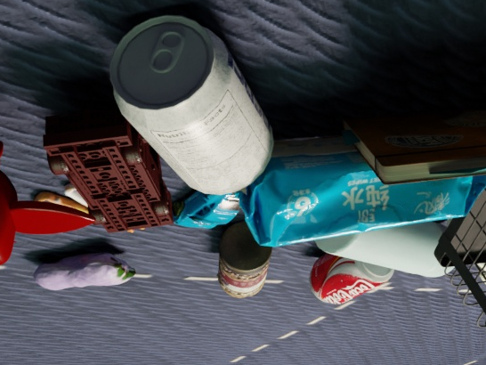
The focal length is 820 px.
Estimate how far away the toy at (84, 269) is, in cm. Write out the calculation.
Edge pixels: (34, 278), (135, 270)
Actual size parallel to the image plane ≈ 11.0 cm
Apparent size = √((135 - 34)² + (278 - 270)²) = 101 px
Depth = focal length × actual size / apparent size = 820 × 11.0 / 101 = 89.3 cm
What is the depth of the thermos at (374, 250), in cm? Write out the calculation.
Edge pixels: (314, 242), (440, 237)
Actual size parallel to the image plane ≈ 13.9 cm
Apparent size = √((440 - 314)² + (242 - 237)²) = 126 px
Depth = focal length × actual size / apparent size = 820 × 13.9 / 126 = 90.5 cm
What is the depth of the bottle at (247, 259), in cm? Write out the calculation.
Edge pixels: (244, 221), (244, 298)
Actual size parallel to the image plane ≈ 8.5 cm
Apparent size = 298 - 221 = 77 px
Depth = focal length × actual size / apparent size = 820 × 8.5 / 77 = 90.5 cm
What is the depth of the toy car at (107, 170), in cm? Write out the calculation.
Edge pixels: (62, 114), (161, 225)
Actual size parallel to the image plane ≈ 11.4 cm
Apparent size = √((161 - 62)² + (225 - 114)²) = 149 px
Depth = focal length × actual size / apparent size = 820 × 11.4 / 149 = 62.7 cm
